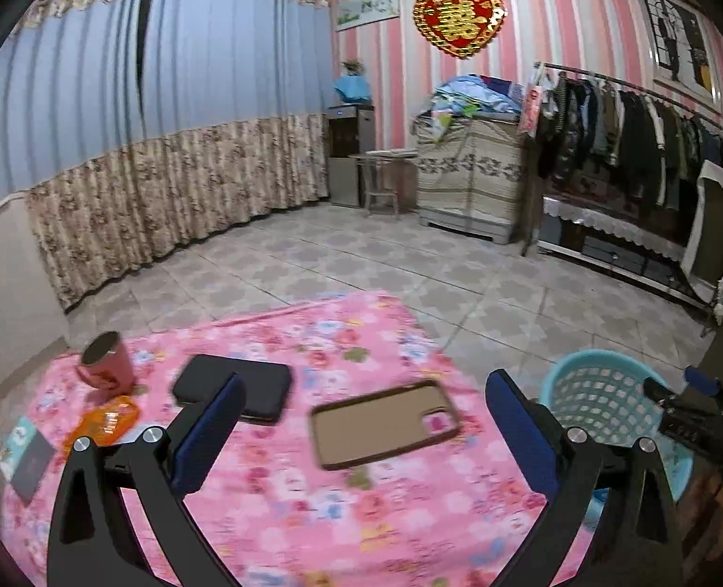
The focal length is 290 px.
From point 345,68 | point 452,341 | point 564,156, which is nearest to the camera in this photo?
point 452,341

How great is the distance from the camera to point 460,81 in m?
1.597

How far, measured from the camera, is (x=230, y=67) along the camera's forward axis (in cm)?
171.6

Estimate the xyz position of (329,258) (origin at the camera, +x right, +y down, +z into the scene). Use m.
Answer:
(-0.192, -0.214, 1.776)

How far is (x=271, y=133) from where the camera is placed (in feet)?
7.538

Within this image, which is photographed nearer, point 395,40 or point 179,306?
point 179,306

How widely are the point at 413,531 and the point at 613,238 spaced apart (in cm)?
207.3

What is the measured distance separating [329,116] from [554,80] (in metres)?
2.044

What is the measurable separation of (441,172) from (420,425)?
1989 millimetres

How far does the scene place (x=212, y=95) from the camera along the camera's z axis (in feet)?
5.720

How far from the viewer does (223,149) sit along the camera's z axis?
6.685 ft

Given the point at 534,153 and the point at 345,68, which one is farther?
the point at 345,68

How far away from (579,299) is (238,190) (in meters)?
2.637

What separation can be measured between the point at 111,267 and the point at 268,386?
86.41 inches

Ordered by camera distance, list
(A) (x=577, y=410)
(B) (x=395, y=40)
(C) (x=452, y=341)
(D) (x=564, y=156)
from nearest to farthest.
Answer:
(A) (x=577, y=410)
(C) (x=452, y=341)
(D) (x=564, y=156)
(B) (x=395, y=40)

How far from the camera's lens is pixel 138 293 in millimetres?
1500

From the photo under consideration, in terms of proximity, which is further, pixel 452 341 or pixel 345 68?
pixel 345 68

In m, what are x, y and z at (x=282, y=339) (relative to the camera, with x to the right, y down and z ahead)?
(-0.109, 0.063, 0.392)

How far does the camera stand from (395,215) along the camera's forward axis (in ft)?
8.158

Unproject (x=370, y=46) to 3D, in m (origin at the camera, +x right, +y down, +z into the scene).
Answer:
(0.080, -2.411, 2.123)

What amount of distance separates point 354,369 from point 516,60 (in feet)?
8.240

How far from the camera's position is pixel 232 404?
94 mm

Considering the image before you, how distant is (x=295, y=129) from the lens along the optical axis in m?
2.442
